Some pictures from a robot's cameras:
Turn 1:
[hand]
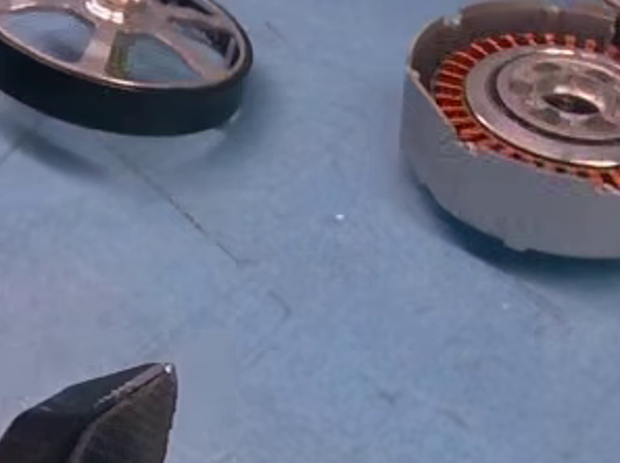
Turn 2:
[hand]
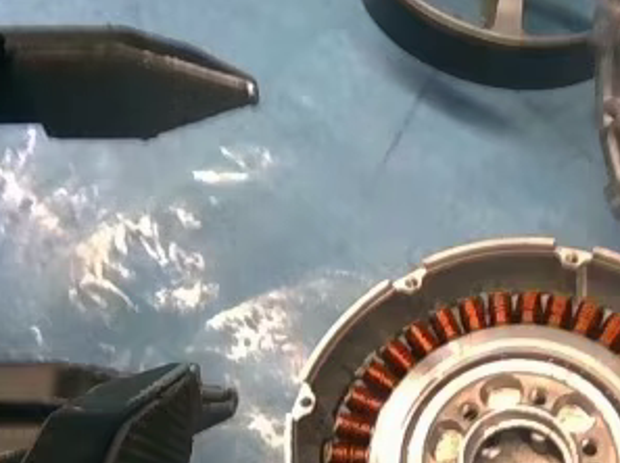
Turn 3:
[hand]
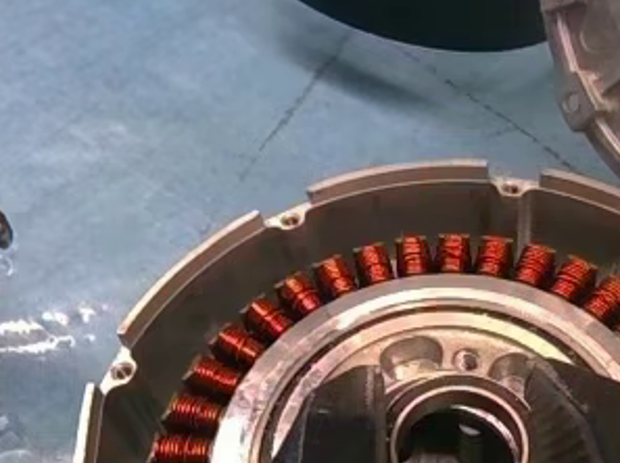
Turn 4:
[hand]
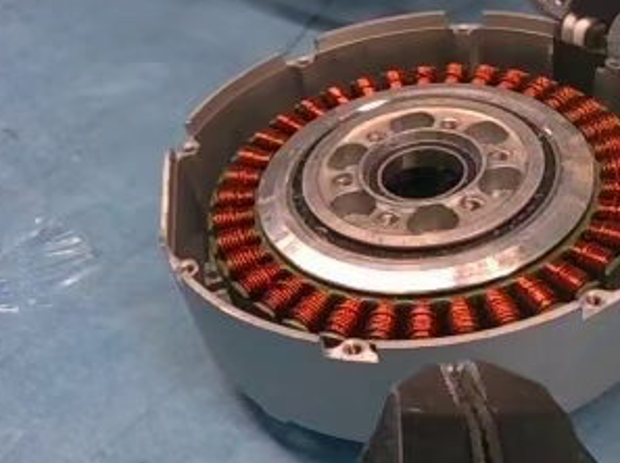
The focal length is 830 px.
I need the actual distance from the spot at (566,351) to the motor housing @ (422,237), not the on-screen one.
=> 0.036 metres
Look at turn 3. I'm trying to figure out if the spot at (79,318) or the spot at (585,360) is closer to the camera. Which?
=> The spot at (585,360)
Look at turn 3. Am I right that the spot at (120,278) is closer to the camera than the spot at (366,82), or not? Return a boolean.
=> True
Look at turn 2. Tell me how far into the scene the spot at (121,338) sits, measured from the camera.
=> 0.273 metres
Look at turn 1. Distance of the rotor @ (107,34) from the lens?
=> 0.284 metres
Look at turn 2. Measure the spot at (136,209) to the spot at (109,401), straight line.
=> 0.218 metres
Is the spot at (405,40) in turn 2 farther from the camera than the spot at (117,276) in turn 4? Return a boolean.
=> True
